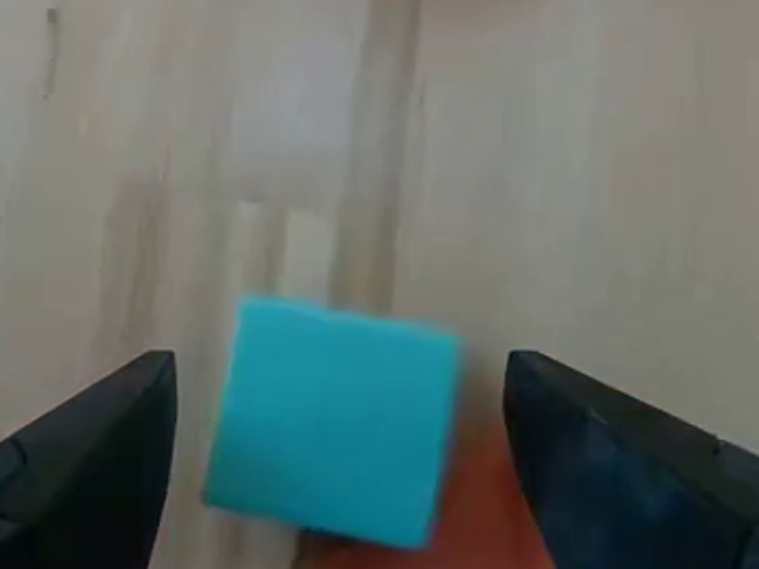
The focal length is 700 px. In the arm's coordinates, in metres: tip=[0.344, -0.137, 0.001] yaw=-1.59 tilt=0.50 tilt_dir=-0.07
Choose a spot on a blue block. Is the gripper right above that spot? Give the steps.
Blue block: at (339, 399)
Going straight down, the gripper lands at: (349, 386)
Error right in the picture ≈ -0.003 m
Error up in the picture ≈ -0.001 m
Picture right, in the arm's axes = (cos(yaw), sin(yaw)) = (cos(-1.59), sin(-1.59)) = (-0.019, -1.000)
Picture up, in the arm's axes = (-sin(yaw), cos(yaw)) = (1.000, -0.019)
Move = error right · picture right + error up · picture up = -0.003 · (-0.019, -1.000) + (-0.001) · (1.000, -0.019) = (-0.001, 0.003) m
New position = tip + move = (0.344, -0.137) + (-0.001, 0.003) = (0.343, -0.134) m
Length of the move = √((-0.001)² + 0.003²) = 0.003 m
Lined up (within 0.02 m)? 0.003 < 0.02, so yes
